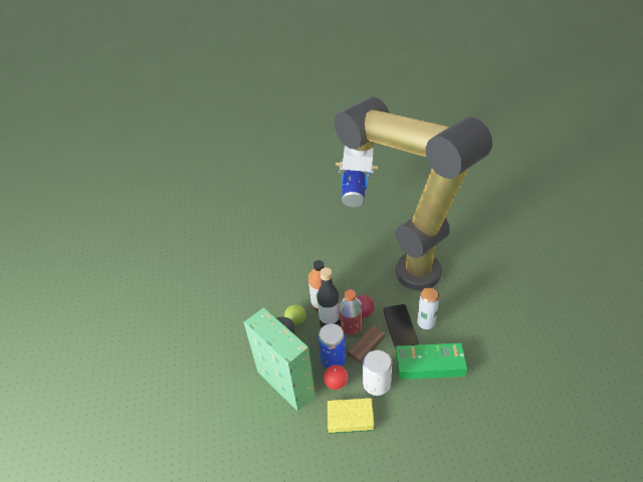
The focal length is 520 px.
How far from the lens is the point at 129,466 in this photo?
128.5cm

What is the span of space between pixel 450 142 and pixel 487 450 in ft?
2.454

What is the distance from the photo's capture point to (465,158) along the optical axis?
1.172m

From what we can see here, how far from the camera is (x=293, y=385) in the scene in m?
1.260

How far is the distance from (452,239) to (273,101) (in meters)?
1.168

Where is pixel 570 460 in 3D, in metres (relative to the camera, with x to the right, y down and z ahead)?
(0.596, 0.527, 1.206)

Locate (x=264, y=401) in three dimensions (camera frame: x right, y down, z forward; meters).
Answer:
(-0.147, 0.421, 1.378)

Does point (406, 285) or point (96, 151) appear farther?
point (96, 151)

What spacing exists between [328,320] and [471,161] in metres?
0.602

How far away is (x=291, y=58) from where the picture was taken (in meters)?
2.759

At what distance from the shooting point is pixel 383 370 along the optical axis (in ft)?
4.241

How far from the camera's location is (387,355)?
1.320 meters

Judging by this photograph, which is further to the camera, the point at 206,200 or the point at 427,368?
the point at 206,200

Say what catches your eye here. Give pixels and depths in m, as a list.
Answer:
- box (280, 357): 1.206 m
- bottle (351, 314): 1.419 m

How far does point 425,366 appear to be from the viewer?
4.493 ft

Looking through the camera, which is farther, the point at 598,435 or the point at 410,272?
the point at 410,272

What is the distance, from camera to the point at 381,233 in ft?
5.881

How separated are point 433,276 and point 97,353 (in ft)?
3.292
